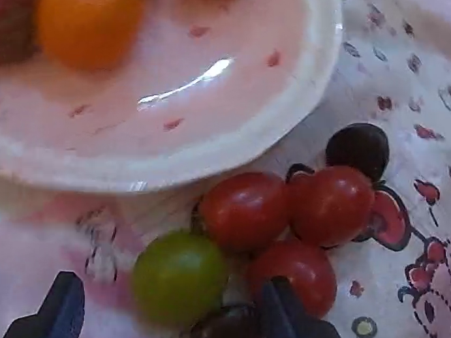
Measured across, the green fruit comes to 34 mm.
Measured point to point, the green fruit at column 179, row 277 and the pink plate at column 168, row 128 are 61 mm apart.
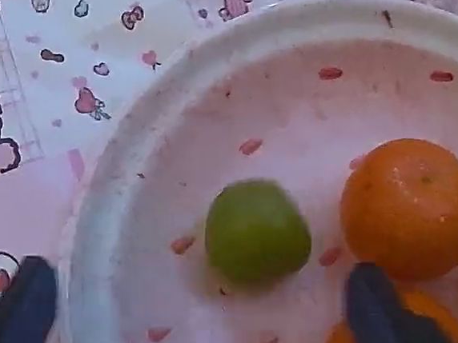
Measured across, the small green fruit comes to 29 mm.
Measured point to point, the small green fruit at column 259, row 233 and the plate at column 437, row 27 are 106 mm apart.
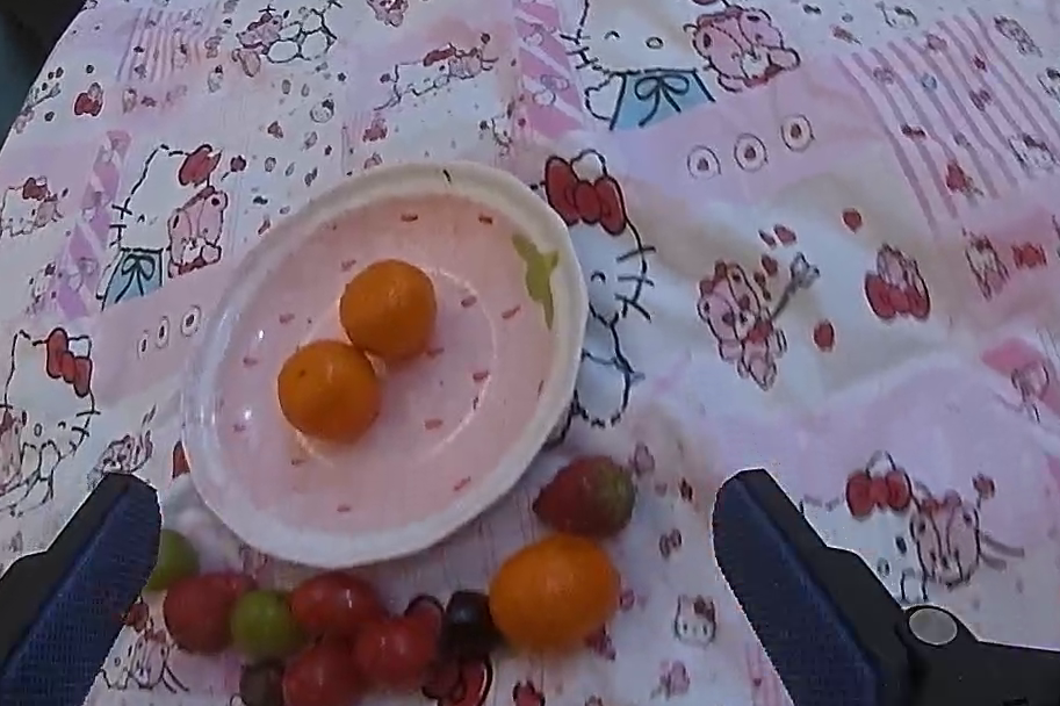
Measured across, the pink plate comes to 197 mm.
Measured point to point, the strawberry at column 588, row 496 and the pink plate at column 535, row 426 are 38 mm apart.
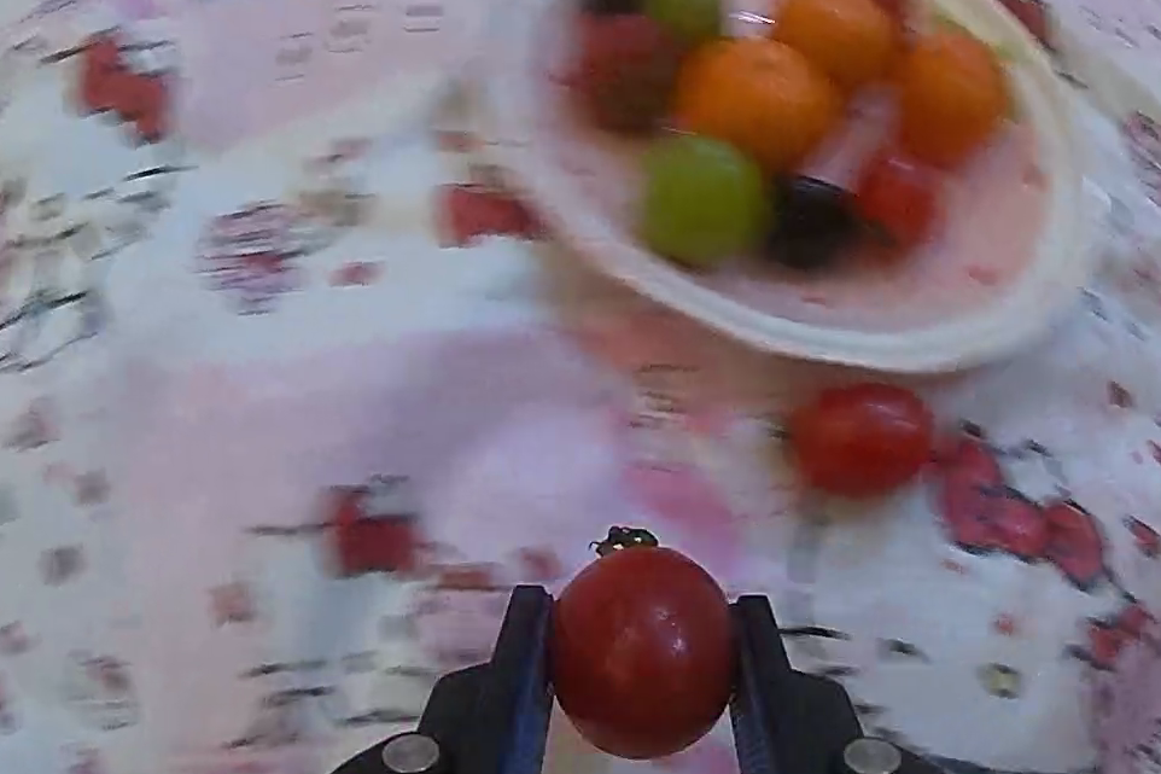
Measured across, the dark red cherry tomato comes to 30 mm.
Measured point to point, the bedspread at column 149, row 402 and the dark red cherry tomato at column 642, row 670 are 127 mm apart.
